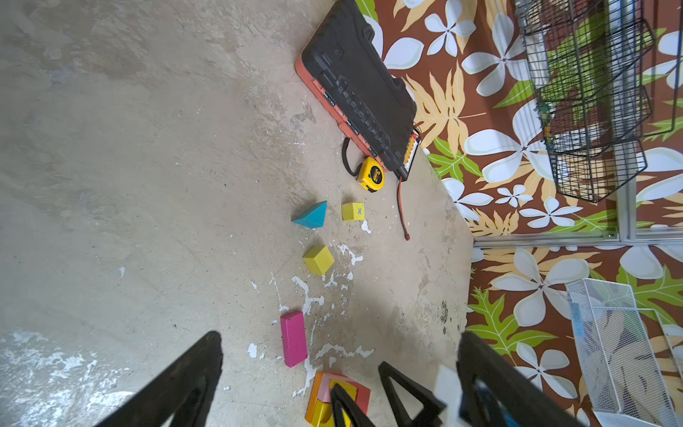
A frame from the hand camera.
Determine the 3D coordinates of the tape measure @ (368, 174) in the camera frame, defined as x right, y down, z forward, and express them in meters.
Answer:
(0.056, -0.066, 0.463)
